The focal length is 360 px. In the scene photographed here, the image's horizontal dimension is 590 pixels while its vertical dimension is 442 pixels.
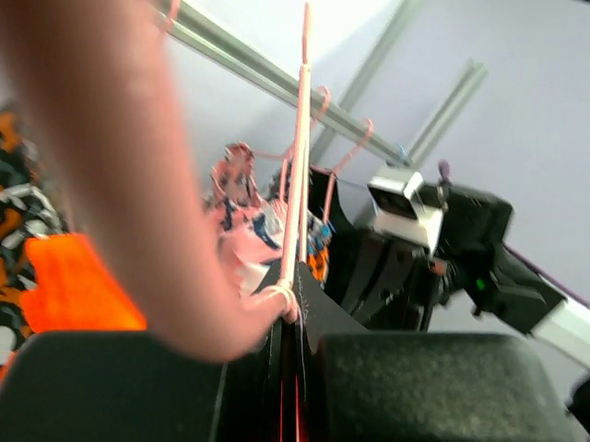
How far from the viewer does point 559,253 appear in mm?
664

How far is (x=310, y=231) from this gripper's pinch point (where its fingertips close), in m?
0.401

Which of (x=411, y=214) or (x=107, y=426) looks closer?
(x=107, y=426)

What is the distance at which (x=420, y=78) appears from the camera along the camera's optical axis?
88.7cm

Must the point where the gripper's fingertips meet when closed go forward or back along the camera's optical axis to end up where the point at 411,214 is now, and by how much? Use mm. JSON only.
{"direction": "forward", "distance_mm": 149}

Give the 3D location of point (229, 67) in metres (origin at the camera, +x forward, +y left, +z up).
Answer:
(0.348, 0.065, 0.152)

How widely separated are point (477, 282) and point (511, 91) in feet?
1.900

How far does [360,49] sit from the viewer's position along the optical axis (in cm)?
93.2

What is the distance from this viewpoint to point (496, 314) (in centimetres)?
35.8

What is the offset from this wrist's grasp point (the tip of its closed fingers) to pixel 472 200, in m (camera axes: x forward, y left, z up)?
(0.184, -0.166, 0.042)

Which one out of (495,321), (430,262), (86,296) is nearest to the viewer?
(86,296)

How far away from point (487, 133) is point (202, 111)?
1.971ft

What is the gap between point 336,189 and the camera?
84.6 centimetres

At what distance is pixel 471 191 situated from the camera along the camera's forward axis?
1.134 ft

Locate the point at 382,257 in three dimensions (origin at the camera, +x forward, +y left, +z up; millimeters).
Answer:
(311, -74, -29)

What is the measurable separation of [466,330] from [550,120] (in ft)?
1.537

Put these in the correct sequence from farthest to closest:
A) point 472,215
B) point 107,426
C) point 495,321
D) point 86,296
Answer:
1. point 495,321
2. point 472,215
3. point 86,296
4. point 107,426

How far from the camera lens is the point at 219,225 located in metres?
0.517

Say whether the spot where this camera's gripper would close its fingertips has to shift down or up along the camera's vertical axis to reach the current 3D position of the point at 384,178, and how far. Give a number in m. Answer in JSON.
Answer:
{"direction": "up", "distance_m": 0.058}

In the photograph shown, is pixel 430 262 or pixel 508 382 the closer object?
pixel 508 382

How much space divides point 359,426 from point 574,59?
915 mm

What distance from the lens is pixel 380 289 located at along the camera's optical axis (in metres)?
0.294

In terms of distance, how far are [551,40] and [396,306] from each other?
2.440 feet

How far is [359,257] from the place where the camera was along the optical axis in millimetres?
320

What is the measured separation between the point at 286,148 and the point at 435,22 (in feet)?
1.585

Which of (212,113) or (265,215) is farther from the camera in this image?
(212,113)

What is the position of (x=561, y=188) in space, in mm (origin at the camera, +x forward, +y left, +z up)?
(674, -503, 68)
